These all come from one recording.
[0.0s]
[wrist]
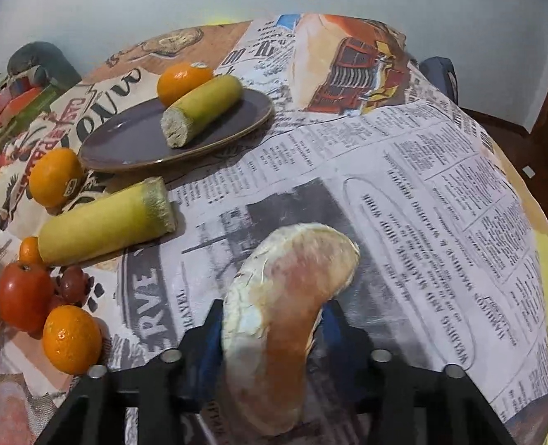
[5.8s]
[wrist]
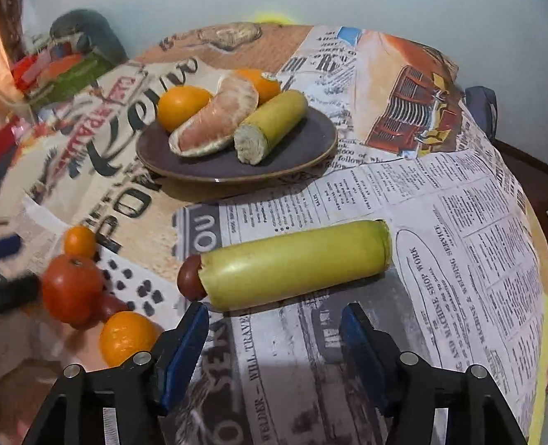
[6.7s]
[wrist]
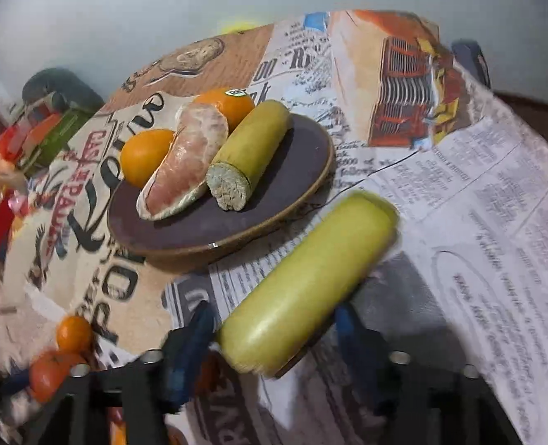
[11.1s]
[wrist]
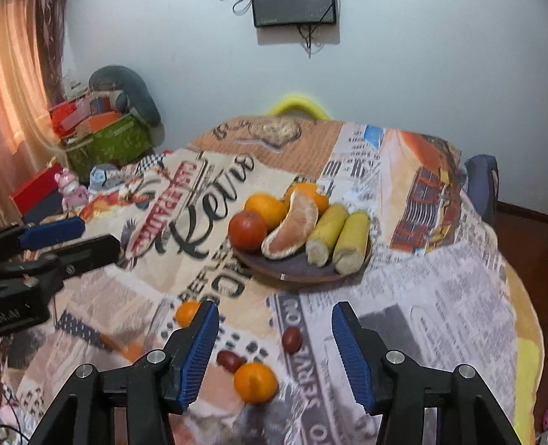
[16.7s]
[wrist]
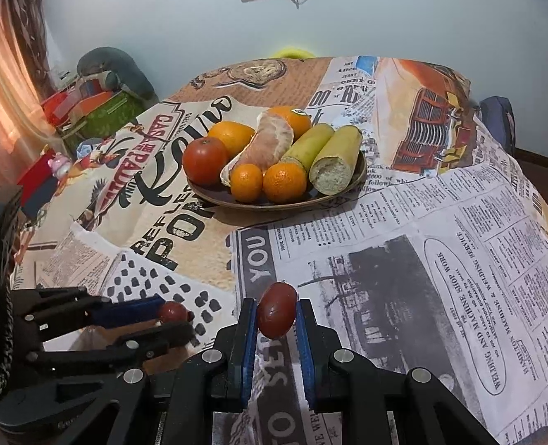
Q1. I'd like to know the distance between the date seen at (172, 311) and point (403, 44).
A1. 136.6 centimetres.

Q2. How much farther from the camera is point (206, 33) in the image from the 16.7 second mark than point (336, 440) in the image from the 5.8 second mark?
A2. 96.0 centimetres.

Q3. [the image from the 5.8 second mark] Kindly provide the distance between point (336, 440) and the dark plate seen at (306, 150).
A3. 21.1 centimetres.

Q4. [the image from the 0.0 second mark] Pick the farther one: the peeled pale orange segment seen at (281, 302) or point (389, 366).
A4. The peeled pale orange segment seen at (281, 302).

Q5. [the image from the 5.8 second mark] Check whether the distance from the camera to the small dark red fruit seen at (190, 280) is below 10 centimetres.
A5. No.

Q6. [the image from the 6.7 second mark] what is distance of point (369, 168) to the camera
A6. 16.8 centimetres.

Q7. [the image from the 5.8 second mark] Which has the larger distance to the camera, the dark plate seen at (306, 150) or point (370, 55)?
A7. Point (370, 55).

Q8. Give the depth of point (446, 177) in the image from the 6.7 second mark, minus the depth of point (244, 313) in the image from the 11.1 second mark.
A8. -11.9 centimetres.

